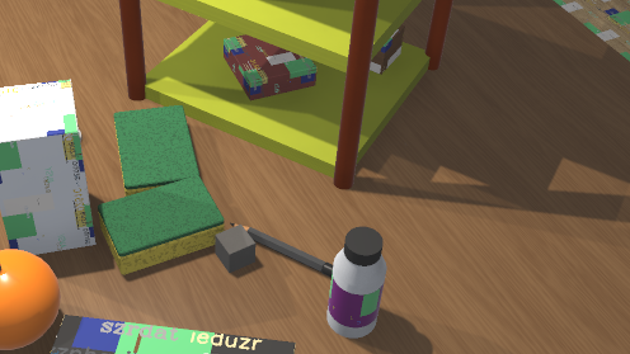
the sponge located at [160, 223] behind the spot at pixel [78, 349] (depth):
0.101 m
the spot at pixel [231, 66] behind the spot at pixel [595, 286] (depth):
0.154 m
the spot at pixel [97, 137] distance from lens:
0.894 m
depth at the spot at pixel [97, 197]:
0.835 m
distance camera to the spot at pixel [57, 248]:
0.782 m
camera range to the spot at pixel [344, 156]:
0.834 m
